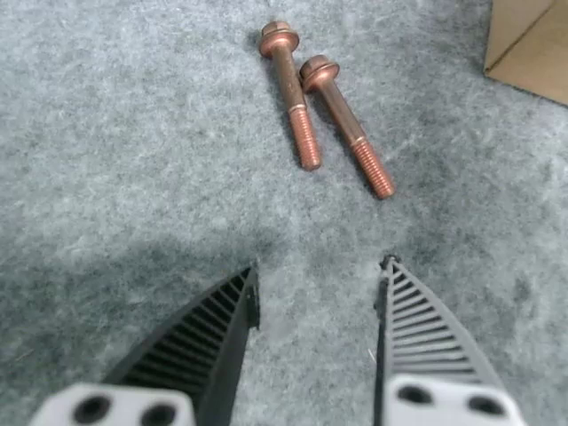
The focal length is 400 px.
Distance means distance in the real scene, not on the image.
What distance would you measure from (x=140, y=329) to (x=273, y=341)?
52mm

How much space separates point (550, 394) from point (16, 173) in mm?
242

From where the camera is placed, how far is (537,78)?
208mm

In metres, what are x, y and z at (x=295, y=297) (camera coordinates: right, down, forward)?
(0.005, 0.035, 0.167)

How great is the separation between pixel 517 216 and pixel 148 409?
0.608 ft

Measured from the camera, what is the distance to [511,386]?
165 millimetres

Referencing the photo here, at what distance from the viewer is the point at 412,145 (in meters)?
0.20

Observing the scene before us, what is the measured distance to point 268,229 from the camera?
0.17 meters

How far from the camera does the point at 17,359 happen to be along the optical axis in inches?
5.72

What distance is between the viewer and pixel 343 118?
190 millimetres

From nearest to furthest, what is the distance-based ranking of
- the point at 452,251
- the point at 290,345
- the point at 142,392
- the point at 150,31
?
1. the point at 142,392
2. the point at 290,345
3. the point at 452,251
4. the point at 150,31

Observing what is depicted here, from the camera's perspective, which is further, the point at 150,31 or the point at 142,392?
the point at 150,31

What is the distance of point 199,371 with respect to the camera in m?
0.09

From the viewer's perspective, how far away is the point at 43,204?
16.6 centimetres

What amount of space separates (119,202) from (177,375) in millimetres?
105

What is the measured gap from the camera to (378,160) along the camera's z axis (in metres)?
0.19

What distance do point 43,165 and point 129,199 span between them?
39 mm

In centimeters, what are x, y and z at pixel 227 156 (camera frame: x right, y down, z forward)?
(-2.6, -2.6, 18.5)

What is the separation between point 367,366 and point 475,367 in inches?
3.31

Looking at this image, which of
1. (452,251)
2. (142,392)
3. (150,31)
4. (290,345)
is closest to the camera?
(142,392)

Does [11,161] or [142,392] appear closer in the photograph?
[142,392]

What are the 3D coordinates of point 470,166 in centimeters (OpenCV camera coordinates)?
(9.3, -2.3, 19.9)

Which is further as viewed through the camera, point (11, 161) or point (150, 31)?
point (150, 31)
